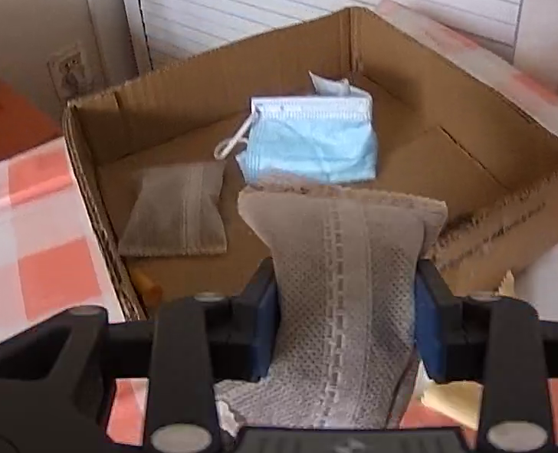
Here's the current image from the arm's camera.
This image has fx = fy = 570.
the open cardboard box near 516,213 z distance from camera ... 27.4 centimeters
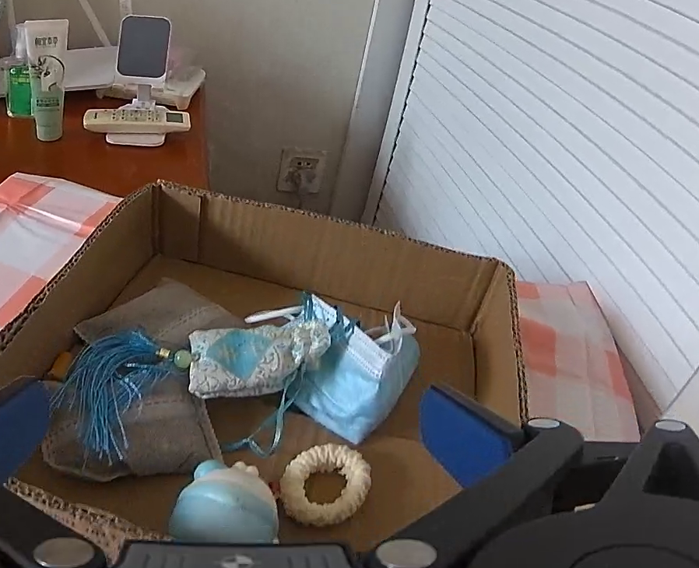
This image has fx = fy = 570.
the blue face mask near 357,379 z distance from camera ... 29.4 centimeters
